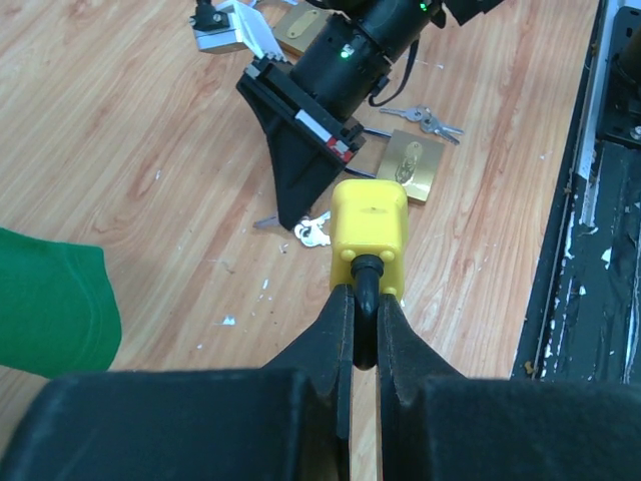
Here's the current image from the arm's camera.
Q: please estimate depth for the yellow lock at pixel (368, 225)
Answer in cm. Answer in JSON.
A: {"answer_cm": 14.2}
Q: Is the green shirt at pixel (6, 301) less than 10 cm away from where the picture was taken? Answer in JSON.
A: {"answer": false}
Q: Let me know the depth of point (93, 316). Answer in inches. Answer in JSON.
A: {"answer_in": 8.6}
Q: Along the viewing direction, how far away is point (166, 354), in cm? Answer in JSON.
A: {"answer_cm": 34.9}
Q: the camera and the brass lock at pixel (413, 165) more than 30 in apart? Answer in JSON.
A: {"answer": false}
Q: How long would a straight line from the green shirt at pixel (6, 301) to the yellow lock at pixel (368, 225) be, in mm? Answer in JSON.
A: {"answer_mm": 146}
